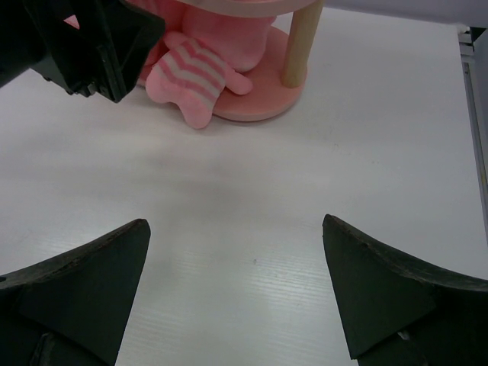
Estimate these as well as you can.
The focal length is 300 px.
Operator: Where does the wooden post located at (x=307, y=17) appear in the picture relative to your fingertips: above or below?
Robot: above
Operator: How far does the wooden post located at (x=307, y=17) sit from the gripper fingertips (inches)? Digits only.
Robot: 10.9
